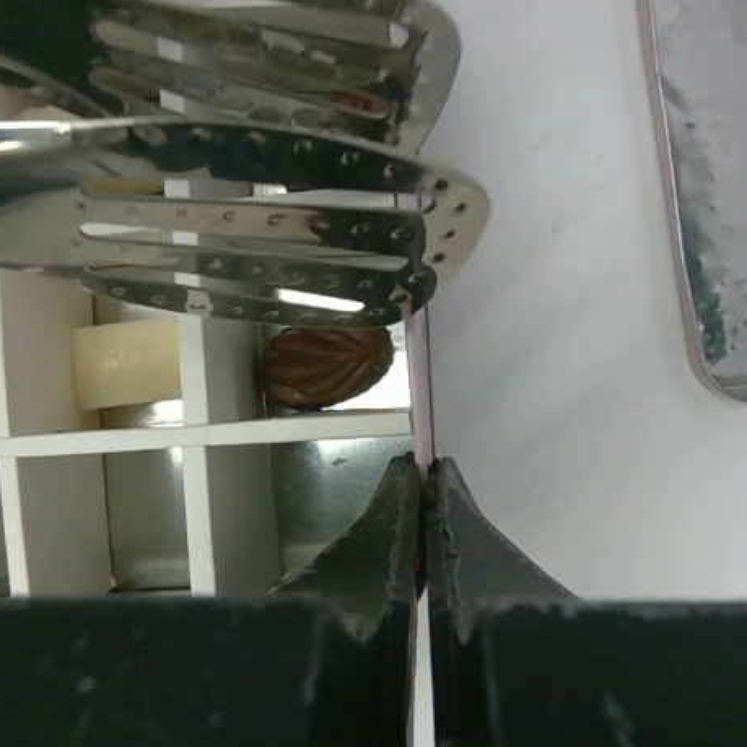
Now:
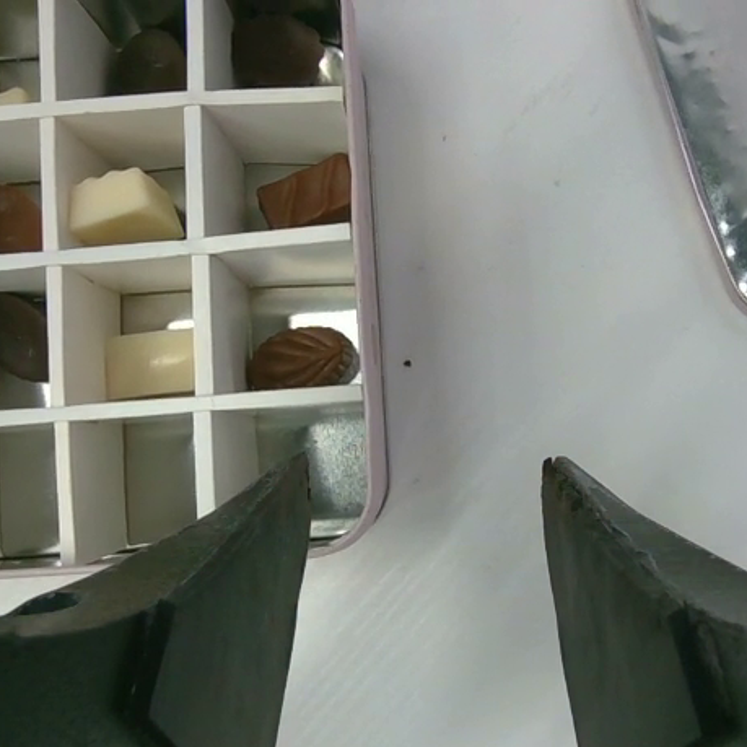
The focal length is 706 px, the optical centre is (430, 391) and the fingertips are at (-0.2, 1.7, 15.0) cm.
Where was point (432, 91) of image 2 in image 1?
[447, 109]
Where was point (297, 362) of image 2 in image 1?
[319, 364]
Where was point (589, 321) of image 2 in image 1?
[568, 370]
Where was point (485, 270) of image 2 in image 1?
[479, 306]
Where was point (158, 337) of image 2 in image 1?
[136, 340]
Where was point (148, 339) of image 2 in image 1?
[128, 335]
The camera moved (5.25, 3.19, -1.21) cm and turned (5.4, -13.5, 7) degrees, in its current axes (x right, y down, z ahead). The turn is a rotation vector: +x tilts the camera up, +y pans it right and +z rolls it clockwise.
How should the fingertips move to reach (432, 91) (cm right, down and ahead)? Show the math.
Same point in image 1: (447, 109)
Lens distortion: small
With the camera's turn undone = (447, 109) rotated by (-5.4, 13.5, -7) degrees = (583, 167)
Disparity in x = 583 − 432 = 151 px
Pixels from centre = 583 − 430 = 153 px
Depth = (focal length × move right − pixels from centre × move ahead) ÷ disparity = (706 × 5.25 − 153 × (-1.21)) ÷ 151 = (3706.5 − (-185.13)) ÷ 151 = 3891.63 ÷ 151 = 25.8 cm
Right of the camera = (x − centre x) × depth ÷ focal length = (432 − 430) × 25.8 ÷ 706 = 0.1 cm
Down from the camera = (y − centre y) × depth ÷ focal length = (91 − 391) × 25.8 ÷ 706 = -11.0 cm
From the fingertips = (right, down, depth) − fingertips = (0.1, -11.0, 25.8) − (-0.2, 1.7, 15.0) = (0.3, -12.7, 10.8) cm
If I closed now, would that point be between the fingertips? no
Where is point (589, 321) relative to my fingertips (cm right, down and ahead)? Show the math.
Same point in image 1: (568, 370)
Lens distortion: small
With the camera's turn undone = (568, 370) rotated by (-5.4, 13.5, -7) degrees = (753, 409)
Disparity in x = 753 − 589 = 164 px
Pixels from centre = 753 − 430 = 323 px
Depth = (focal length × move right − pixels from centre × move ahead) ÷ disparity = (706 × 5.25 − 323 × (-1.21)) ÷ 164 = (3706.5 − (-390.83)) ÷ 164 = 4097.33 ÷ 164 = 25.0 cm
Right of the camera = (x − centre x) × depth ÷ focal length = (589 − 430) × 25.0 ÷ 706 = 5.6 cm
Down from the camera = (y − centre y) × depth ÷ focal length = (321 − 391) × 25.0 ÷ 706 = -2.5 cm
From the fingertips = (right, down, depth) − fingertips = (5.6, -2.5, 25.0) − (-0.2, 1.7, 15.0) = (5.8, -4.2, 10.0) cm
If I closed now, would that point be between the fingertips? no
